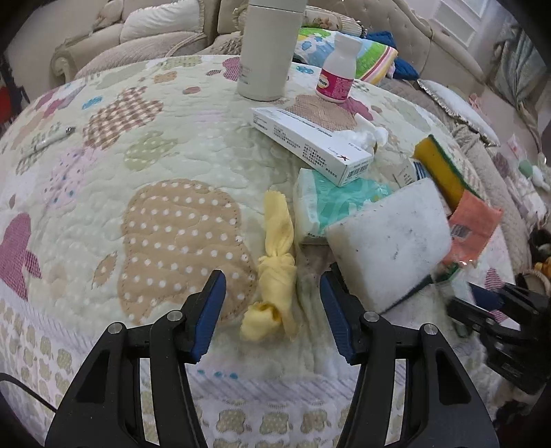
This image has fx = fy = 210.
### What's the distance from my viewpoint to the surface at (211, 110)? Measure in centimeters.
21 centimeters

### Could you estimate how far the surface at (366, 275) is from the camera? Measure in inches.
4 inches

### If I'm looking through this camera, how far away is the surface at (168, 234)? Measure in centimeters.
14 centimeters

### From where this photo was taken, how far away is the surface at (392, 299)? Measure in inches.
4 inches

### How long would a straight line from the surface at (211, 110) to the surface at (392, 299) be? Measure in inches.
10 inches

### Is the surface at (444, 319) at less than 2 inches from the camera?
No

